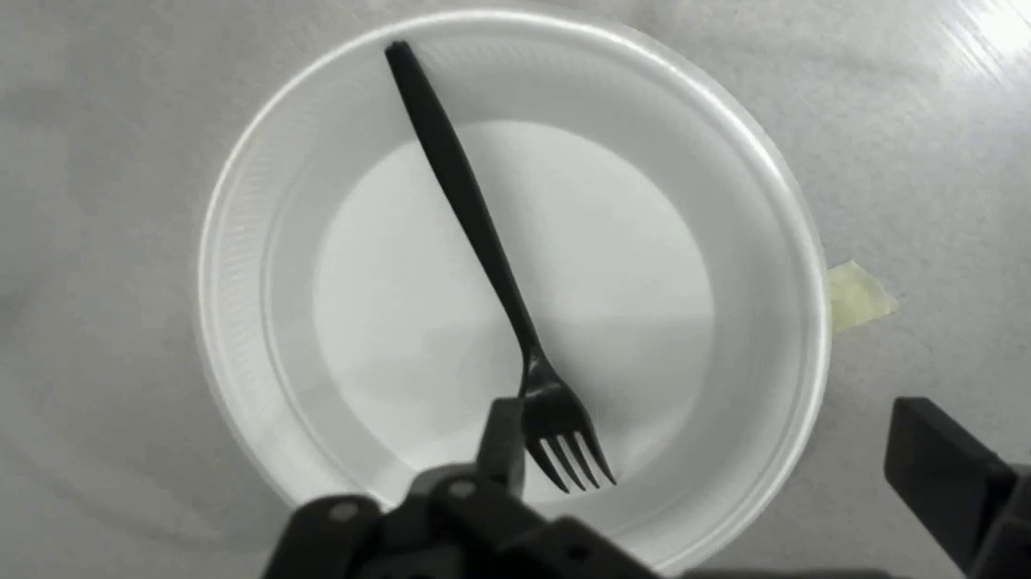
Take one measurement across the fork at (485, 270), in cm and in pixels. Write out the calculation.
Actual size ≈ 17.4 cm
Opposite edges: (386, 48), (582, 489)
Size in pixels = sqrt((582 - 386)^2 + (489 - 48)^2) = 483 px
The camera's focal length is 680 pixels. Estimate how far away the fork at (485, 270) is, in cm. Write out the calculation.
Depth = focal length * actual size / size in pixels = 680 * 17.4 / 483 = 24.5 cm
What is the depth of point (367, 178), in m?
0.242
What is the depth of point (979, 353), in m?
0.246
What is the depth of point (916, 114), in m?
0.221
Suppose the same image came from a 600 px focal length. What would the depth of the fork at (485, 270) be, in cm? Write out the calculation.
Depth = focal length * actual size / size in pixels = 600 * 17.4 / 483 = 21.6 cm
